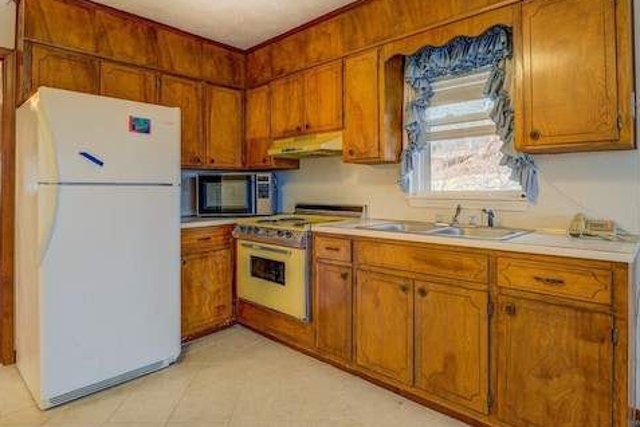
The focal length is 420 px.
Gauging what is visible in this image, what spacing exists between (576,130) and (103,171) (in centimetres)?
248

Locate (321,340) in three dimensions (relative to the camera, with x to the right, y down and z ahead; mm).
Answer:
(9, 868, 2798)

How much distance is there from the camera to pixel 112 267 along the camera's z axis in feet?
7.95

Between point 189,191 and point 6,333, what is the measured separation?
175 centimetres

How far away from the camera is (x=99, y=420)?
2.09 meters

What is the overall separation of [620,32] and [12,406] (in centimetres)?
356

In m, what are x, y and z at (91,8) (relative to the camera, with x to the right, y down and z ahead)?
(-1.57, -1.40, 2.94)

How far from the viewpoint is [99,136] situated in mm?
2365

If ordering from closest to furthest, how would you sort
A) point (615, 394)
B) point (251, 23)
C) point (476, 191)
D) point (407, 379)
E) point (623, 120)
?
point (615, 394), point (623, 120), point (407, 379), point (476, 191), point (251, 23)

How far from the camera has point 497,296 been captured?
193 cm

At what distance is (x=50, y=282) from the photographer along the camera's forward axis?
220cm

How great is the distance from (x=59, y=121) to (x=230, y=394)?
1765 mm

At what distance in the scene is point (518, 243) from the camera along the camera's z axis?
6.11ft

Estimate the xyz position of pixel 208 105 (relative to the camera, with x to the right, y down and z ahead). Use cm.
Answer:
(-96, -92, 364)

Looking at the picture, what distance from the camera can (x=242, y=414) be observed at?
2161mm

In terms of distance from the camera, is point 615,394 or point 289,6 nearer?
point 615,394

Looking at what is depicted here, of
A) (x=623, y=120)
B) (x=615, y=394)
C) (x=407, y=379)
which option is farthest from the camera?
(x=407, y=379)

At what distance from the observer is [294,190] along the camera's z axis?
390 cm

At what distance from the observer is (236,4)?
9.70 feet

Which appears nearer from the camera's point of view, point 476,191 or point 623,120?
point 623,120

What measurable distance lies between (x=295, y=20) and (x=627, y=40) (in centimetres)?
218

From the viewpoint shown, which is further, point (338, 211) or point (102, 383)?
point (338, 211)

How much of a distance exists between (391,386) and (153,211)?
180 cm
